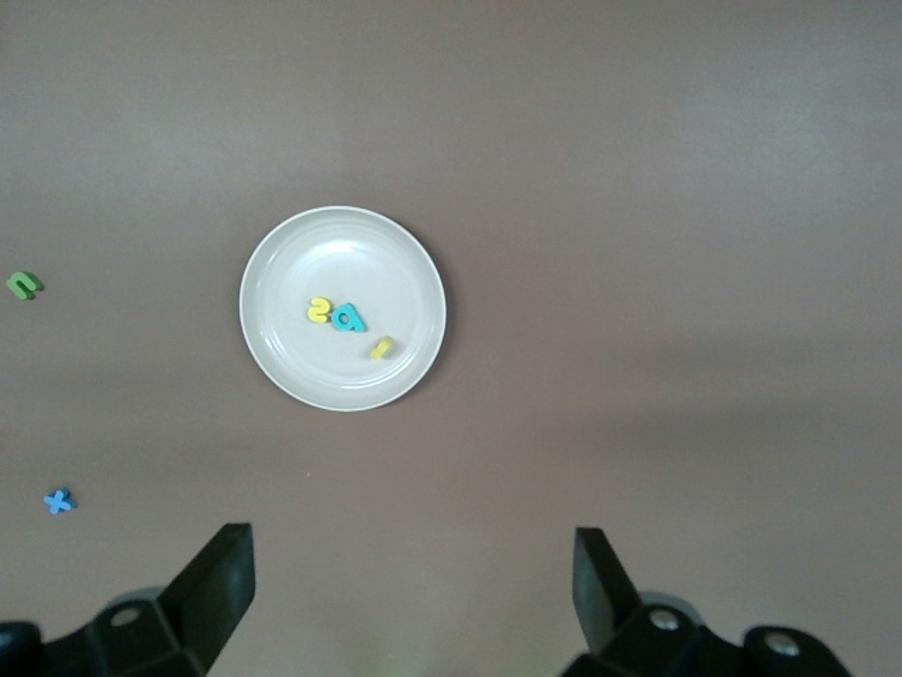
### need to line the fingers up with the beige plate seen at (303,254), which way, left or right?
left

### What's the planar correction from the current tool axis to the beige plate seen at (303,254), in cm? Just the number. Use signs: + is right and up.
-13.2, 10.0

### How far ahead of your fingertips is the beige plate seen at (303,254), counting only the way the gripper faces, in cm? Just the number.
38.2

